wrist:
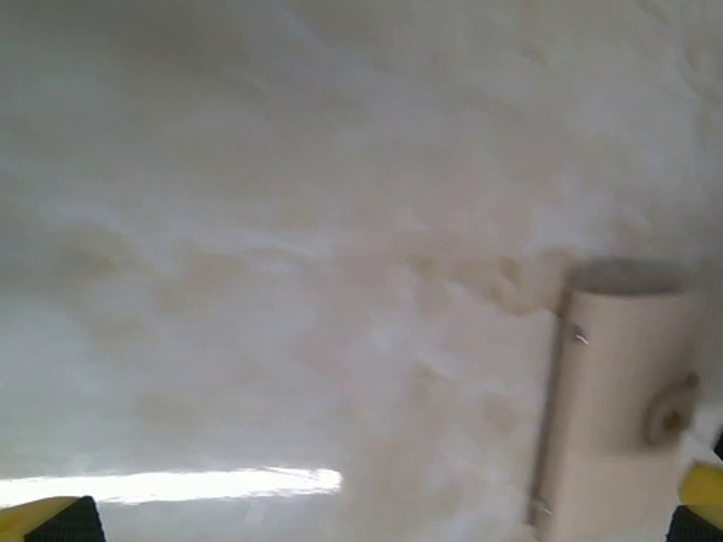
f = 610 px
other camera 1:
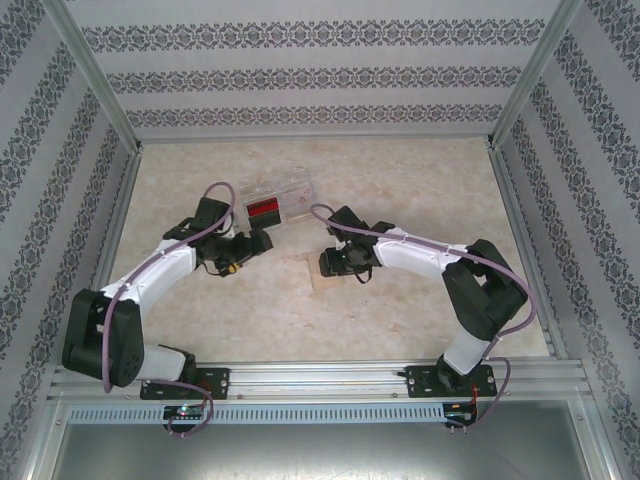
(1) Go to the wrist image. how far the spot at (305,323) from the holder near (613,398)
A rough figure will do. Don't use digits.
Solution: thirteen centimetres
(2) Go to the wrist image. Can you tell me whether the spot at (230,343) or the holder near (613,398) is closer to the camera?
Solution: the spot at (230,343)
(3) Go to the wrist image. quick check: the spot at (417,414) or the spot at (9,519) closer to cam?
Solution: the spot at (9,519)
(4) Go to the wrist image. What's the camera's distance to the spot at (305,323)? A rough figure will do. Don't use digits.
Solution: seventeen centimetres
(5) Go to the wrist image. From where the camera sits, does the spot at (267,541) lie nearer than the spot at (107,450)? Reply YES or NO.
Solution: NO
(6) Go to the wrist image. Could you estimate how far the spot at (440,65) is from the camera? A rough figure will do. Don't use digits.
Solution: eighteen centimetres
